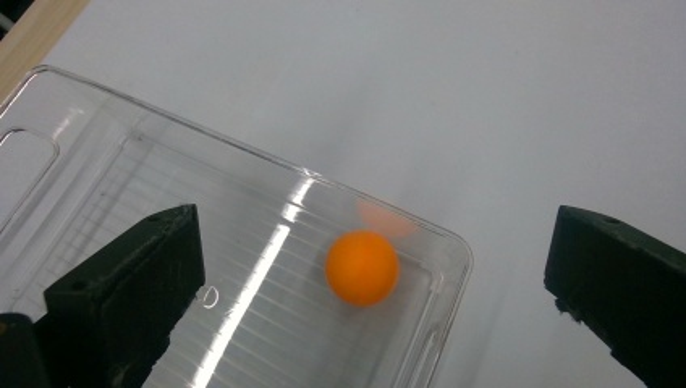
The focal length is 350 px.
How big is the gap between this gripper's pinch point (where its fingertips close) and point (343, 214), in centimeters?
12.3

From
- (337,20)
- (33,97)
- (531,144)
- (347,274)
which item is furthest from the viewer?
(33,97)

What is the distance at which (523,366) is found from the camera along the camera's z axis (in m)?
0.196

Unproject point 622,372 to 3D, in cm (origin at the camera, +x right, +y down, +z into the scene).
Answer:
(15.1, 9.6, 18.8)

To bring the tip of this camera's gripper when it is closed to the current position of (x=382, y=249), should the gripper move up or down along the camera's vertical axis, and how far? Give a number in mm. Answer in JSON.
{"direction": "down", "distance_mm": 22}

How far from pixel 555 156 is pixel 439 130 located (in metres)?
0.077

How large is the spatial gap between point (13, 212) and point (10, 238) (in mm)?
21

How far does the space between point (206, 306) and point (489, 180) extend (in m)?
0.202

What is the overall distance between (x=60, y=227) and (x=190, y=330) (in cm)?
13.6

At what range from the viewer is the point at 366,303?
185 mm

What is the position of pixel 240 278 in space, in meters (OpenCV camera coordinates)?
(-0.067, 0.056, 0.230)

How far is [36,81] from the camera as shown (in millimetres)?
315

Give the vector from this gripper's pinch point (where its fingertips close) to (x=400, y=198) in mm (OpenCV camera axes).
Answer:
(29, -5, 121)

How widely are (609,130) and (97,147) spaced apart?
37.7cm

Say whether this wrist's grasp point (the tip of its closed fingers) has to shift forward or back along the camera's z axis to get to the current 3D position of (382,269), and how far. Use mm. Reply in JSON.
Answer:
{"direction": "forward", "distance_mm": 68}

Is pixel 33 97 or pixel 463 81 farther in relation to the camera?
pixel 33 97

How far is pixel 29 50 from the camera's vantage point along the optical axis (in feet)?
1.146

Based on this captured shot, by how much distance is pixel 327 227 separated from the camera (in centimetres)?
23.3

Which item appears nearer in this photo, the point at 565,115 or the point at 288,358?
the point at 288,358

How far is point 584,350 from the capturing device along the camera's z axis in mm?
194

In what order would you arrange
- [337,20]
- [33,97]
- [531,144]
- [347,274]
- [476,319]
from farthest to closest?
[33,97] → [337,20] → [531,144] → [476,319] → [347,274]

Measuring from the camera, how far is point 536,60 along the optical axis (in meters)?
0.251

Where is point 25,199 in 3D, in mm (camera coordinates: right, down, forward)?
(-252, 4, 276)

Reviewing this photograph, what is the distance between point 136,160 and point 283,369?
19.0cm

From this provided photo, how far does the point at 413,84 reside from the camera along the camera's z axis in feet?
0.849

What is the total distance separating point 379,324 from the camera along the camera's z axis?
8.29 inches

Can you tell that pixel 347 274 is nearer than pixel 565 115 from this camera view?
Yes
